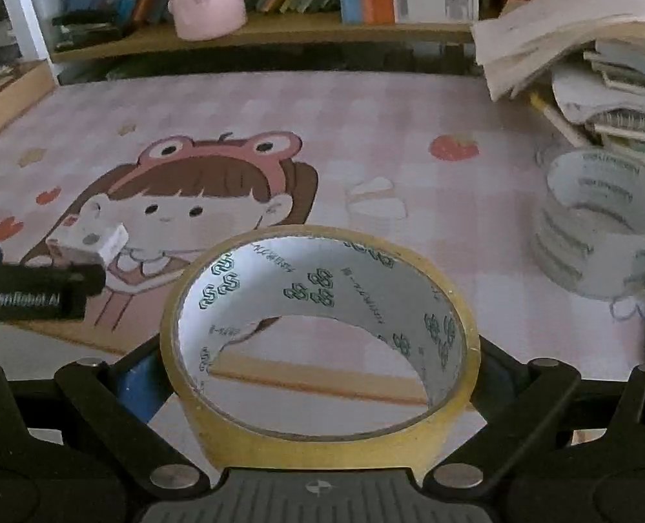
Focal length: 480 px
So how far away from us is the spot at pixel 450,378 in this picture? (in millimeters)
114
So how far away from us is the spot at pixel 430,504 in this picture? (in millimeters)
53
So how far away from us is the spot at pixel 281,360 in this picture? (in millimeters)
229
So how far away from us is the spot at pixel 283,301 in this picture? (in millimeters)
154
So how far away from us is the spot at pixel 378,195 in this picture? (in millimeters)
312
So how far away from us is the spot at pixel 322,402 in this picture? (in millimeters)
210
